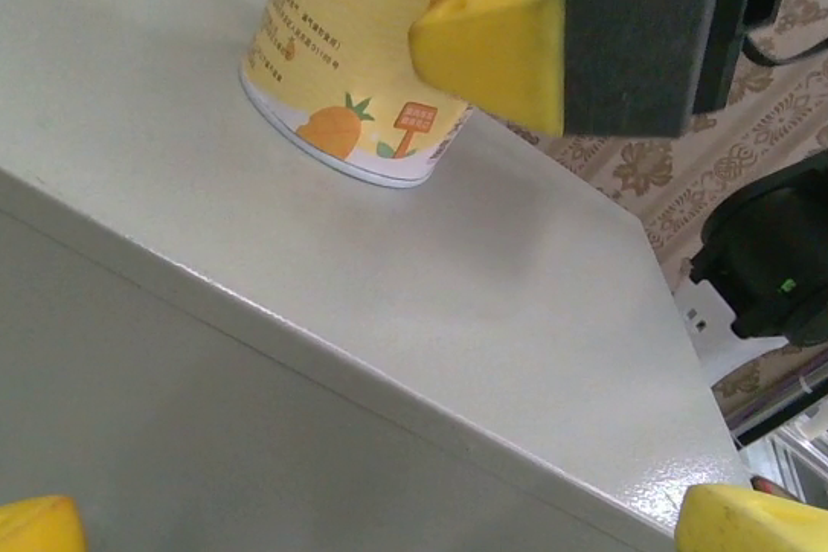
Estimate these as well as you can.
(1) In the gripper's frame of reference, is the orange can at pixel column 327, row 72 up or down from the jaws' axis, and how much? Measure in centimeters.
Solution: up: 5.8
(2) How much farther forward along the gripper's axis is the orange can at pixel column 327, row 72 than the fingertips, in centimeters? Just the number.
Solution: 10.0
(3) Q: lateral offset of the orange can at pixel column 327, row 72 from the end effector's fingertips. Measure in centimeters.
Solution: left: 1.3
